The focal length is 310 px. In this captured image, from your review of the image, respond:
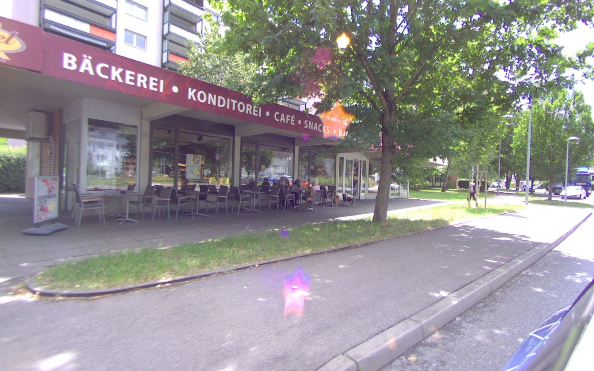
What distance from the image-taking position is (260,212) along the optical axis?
37.0 ft

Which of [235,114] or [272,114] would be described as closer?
[235,114]

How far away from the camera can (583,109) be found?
25.4 m

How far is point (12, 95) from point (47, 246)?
5465 millimetres

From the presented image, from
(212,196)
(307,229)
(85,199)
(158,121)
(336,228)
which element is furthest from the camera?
(212,196)

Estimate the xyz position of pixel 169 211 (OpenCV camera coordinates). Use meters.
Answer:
(-3.51, 0.81, 8.70)

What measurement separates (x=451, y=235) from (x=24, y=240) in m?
9.20

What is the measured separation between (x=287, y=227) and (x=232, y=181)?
457 cm

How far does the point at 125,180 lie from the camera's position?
12.5m

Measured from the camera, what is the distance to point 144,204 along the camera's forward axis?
28.1 ft

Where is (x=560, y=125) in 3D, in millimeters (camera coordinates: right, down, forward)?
(21591, -4354, 24770)

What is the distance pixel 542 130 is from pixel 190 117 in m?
31.0

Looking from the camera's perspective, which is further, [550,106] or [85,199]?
[550,106]

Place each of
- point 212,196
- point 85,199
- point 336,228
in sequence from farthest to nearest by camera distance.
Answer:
point 212,196 → point 85,199 → point 336,228

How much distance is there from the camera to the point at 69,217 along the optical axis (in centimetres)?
814

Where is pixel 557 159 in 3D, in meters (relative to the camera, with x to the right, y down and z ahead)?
(22.85, -1.90, 26.58)

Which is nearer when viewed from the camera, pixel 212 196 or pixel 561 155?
pixel 212 196

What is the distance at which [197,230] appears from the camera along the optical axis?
7.75 meters

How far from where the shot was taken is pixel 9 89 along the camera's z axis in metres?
7.90

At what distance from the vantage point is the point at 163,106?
28.2 ft

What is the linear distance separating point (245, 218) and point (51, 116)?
25.0 ft

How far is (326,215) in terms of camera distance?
11476 millimetres

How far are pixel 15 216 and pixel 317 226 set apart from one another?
7.75 metres
